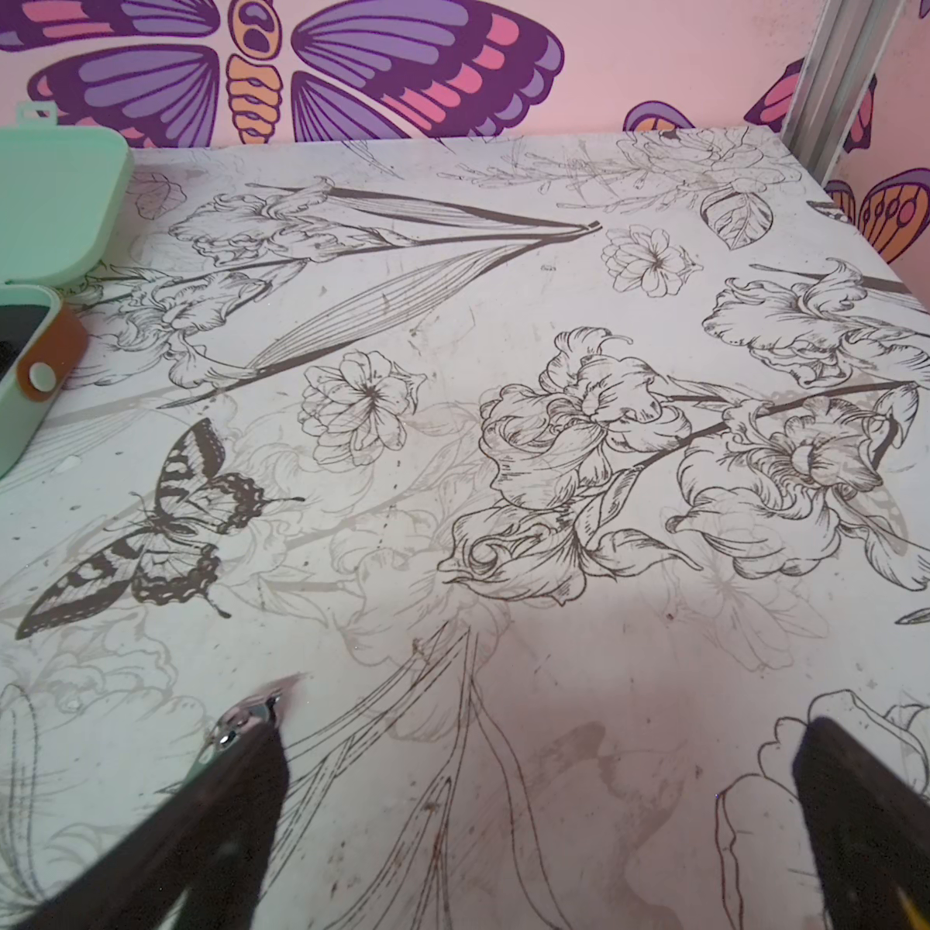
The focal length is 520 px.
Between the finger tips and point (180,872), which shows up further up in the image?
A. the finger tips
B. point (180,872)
A. the finger tips
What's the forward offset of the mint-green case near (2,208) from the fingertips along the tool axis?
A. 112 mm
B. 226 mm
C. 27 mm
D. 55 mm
B. 226 mm
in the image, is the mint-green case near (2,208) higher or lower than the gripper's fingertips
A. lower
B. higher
B. higher
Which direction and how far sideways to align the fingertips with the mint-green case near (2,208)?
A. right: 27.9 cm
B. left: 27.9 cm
B. left: 27.9 cm
